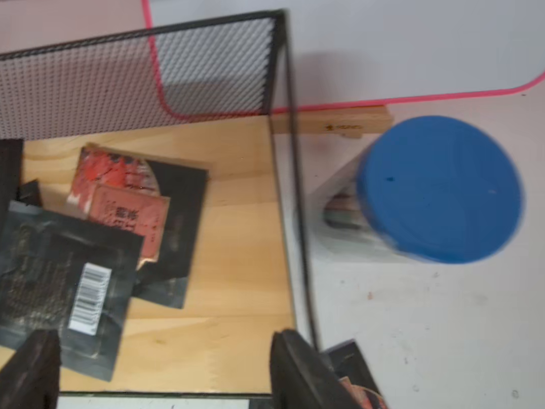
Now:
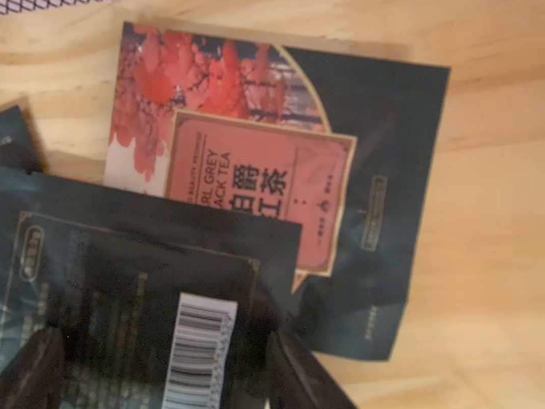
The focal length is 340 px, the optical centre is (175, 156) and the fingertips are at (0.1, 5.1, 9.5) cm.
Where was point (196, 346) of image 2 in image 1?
[90, 288]
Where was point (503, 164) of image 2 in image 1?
[242, 213]
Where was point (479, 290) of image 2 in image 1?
[229, 274]
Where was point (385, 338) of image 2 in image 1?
[179, 295]
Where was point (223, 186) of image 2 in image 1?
[111, 215]
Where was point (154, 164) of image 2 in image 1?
[84, 205]
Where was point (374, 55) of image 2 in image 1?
[180, 163]
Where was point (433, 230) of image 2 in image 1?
[207, 243]
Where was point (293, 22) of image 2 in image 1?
[152, 148]
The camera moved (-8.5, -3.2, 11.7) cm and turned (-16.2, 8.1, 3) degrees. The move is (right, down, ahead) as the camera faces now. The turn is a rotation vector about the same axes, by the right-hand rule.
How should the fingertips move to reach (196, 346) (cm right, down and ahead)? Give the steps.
Same point in image 1: (90, 288)
Lens distortion: small
Without the rotation = (90, 288) rotated by (16.2, -8.1, -3) degrees = (49, 194)
Shift in y = 194 - 346 = -152 px
Pixels from centre = 194 - 156 = 38 px
Depth = (focal length * move down - pixels from centre * move ahead) / shift = (340 * (-3.2) - 38 * 11.7) / (-152) = (-1088 - 444.6) / (-152) = -1532.6 / (-152) = 10.1 cm
Right of the camera ~ 0.6 cm
Down from the camera ~ 5.2 cm
From the fingertips = (right, down, depth) - fingertips = (0.6, 5.2, 10.1) - (0.1, 5.1, 9.5) = (0.5, 0.1, 0.6) cm
Between the fingers? yes
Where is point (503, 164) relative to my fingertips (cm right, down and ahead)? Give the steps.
Same point in image 1: (242, 213)
Lens distortion: small
Without the rotation = (242, 213) rotated by (16.2, -8.1, -3) degrees = (193, 114)
Shift in x = 193 - 503 = -310 px
Pixels from centre = 193 - 175 = 18 px
Depth = (focal length * move right - pixels from centre * move ahead) / shift = (340 * (-8.5) - 18 * 11.7) / (-310) = (-2890 - 210.6) / (-310) = -3100.6 / (-310) = 10.0 cm
Right of the camera = (x - centre x) * depth / focal length = (503 - 175) * 10.0 / 340 = 9.6 cm
Down from the camera = (y - centre y) * depth / focal length = (164 - 156) * 10.0 / 340 = 0.2 cm
From the fingertips = (right, down, depth) - fingertips = (9.6, 0.2, 10.0) - (0.1, 5.1, 9.5) = (9.5, -4.9, 0.5) cm
Between the fingers? no
